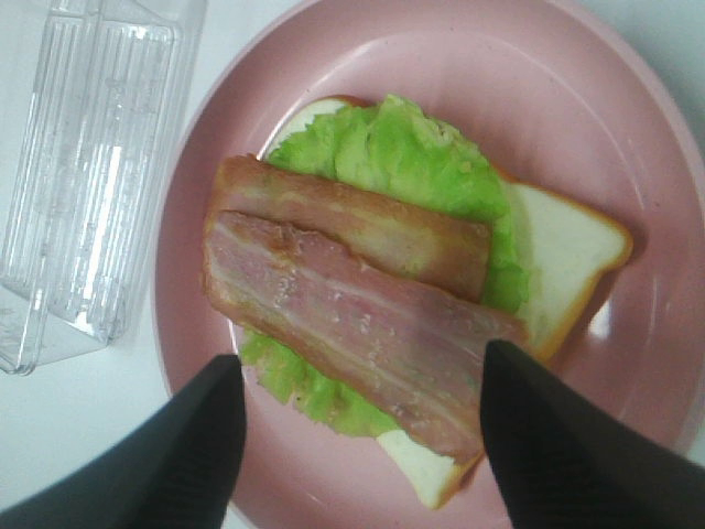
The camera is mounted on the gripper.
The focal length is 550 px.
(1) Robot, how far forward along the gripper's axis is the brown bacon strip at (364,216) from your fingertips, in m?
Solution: about 0.080 m
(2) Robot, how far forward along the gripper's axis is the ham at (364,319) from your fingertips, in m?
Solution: about 0.060 m
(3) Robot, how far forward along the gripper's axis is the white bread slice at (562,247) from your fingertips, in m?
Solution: about 0.051 m
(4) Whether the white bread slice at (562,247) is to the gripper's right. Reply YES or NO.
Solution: YES
